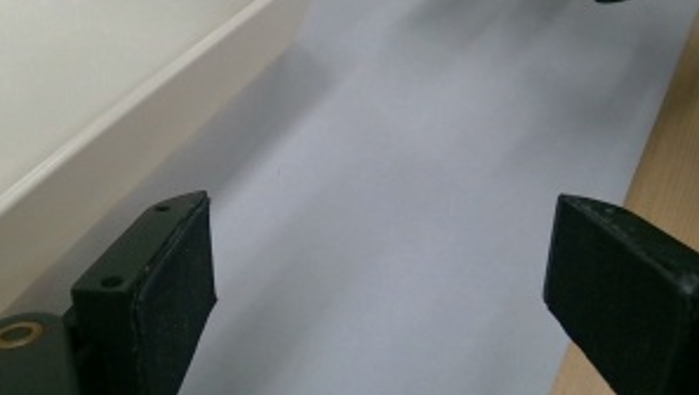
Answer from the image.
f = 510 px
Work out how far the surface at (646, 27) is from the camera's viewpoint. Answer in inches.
Estimated at 11.4 inches.
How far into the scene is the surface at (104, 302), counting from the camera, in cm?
Estimated at 6.5 centimetres.
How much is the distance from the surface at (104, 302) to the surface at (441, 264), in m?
Just about 0.122 metres.
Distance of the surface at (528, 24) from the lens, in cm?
Looks like 25.7 centimetres.
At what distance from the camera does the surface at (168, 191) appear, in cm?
15.4 centimetres from the camera.
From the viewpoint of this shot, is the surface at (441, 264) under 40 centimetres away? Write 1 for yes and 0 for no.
1
